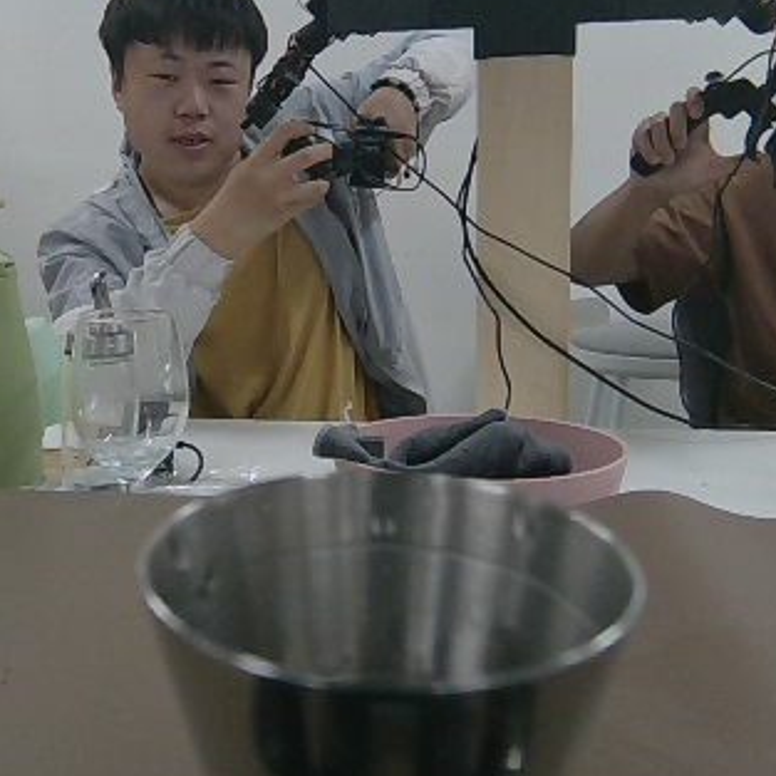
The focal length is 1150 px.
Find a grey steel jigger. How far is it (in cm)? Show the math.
Pixel: (340, 735)
Opposite edges: (179, 695), (593, 695)
Apparent size = 593 − 179 = 414 px
Real size ≈ 7.7 cm
Distance = focal length × real size / apparent size = 1150 × 7.7 / 414 = 21.4 cm
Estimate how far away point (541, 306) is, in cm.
116.6
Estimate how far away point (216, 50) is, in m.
1.269
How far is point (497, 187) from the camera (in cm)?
116.9
